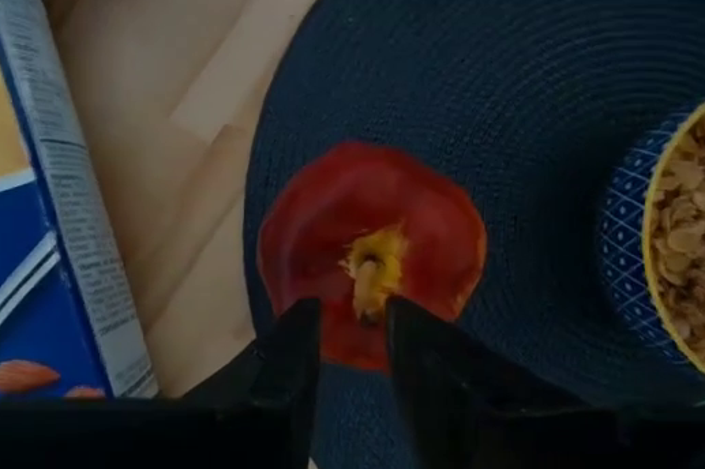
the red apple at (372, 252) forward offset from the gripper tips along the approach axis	18mm
